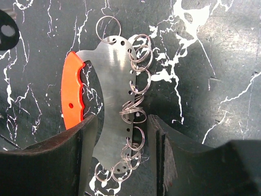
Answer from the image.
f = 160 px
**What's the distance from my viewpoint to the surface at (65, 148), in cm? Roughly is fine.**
7 cm.

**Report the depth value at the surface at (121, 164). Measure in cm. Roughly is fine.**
I'd say 18 cm.

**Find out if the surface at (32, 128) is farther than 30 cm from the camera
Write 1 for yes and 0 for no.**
0

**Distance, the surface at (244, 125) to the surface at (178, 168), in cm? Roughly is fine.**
Straight line: 10 cm.

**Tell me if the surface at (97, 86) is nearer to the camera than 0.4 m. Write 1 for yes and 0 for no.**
1

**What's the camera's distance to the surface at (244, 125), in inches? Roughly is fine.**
The depth is 5 in.

